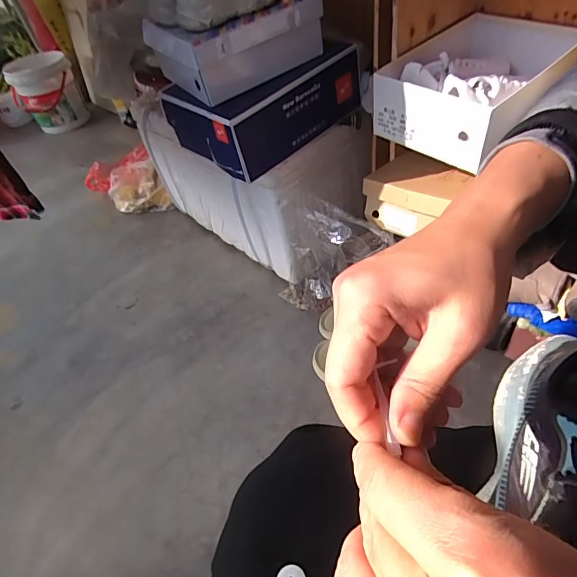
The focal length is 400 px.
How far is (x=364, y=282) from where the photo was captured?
0.175 meters

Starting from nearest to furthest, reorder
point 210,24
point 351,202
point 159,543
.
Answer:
point 210,24 → point 159,543 → point 351,202

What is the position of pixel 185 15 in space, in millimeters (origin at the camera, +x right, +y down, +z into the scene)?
(-150, -402, 606)

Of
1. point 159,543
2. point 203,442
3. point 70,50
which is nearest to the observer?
point 159,543

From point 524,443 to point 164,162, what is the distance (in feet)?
3.436

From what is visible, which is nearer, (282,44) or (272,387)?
(282,44)

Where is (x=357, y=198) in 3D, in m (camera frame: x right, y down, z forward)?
(0.160, -0.207, 0.927)

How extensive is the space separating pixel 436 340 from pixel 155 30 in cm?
71.7

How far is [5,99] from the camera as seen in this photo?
1.727m

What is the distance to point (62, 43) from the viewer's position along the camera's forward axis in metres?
1.654

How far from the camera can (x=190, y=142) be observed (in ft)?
2.536

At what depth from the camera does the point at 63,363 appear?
95.2 cm

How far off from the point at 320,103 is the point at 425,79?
0.198 meters

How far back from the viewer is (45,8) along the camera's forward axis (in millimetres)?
1566

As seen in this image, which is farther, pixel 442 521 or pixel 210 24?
pixel 210 24

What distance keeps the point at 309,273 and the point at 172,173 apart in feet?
1.600

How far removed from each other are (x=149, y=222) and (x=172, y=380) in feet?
1.920

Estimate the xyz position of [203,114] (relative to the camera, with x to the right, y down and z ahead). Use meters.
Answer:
(-0.139, -0.286, 0.677)

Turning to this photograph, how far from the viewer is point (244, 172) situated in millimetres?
704

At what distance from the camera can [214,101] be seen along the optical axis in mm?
689

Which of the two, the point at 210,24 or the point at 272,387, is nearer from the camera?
the point at 210,24

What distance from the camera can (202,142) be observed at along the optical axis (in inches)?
29.27

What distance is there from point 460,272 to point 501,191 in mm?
61
